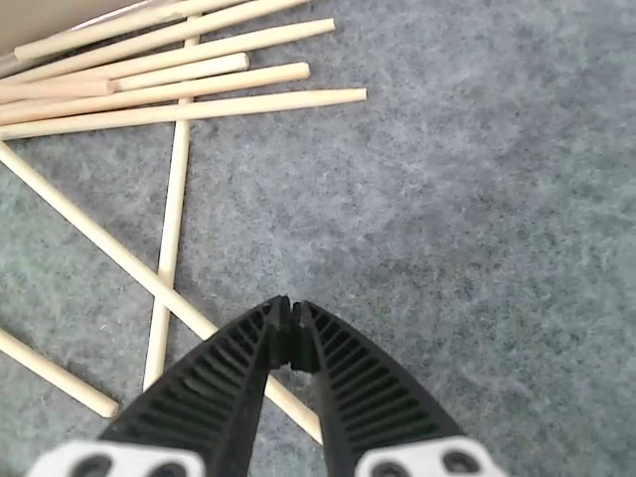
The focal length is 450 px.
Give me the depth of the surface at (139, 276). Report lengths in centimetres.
About 15.6 cm.
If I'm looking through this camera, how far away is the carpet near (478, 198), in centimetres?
The camera is 15.1 cm from the carpet near (478, 198).
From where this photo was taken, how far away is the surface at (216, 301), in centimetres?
Somewhere near 15.6 cm.
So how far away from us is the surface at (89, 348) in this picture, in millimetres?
159 mm.
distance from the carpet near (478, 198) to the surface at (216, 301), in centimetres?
roughly 9.6 cm
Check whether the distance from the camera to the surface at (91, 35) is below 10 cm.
No.
